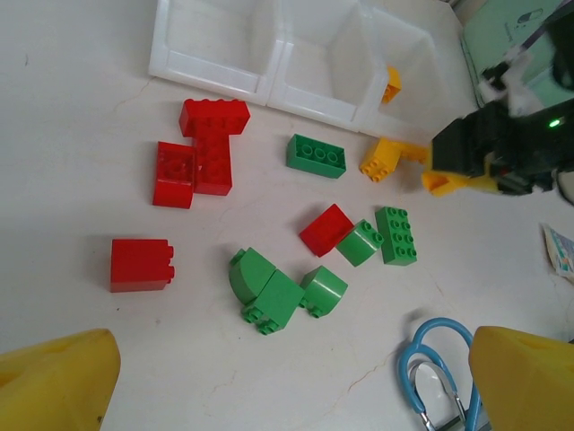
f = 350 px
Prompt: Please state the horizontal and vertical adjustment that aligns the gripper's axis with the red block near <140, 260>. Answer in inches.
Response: left: 4.2 in, then down: 2.6 in

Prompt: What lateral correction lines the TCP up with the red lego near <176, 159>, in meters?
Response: left: 0.101 m

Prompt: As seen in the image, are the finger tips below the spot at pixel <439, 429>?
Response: no

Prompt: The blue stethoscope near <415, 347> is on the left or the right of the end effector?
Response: right

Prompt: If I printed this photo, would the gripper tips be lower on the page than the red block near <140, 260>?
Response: yes

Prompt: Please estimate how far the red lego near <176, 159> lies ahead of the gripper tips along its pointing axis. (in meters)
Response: 0.229 m

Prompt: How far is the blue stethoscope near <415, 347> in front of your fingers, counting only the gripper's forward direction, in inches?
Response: 7.3 in

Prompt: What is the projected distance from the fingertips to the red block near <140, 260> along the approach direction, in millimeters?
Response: 142 mm

